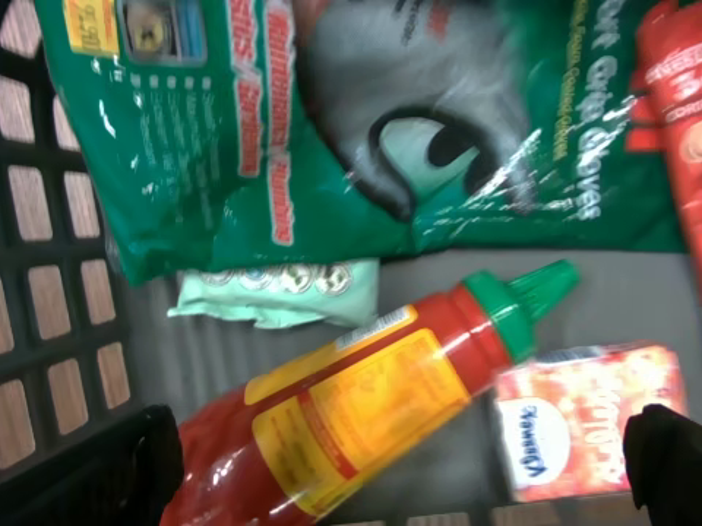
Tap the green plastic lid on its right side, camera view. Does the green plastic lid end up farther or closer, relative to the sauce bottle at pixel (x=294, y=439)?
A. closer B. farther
A
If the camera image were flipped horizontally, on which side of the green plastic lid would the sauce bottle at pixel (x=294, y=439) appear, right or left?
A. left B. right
B
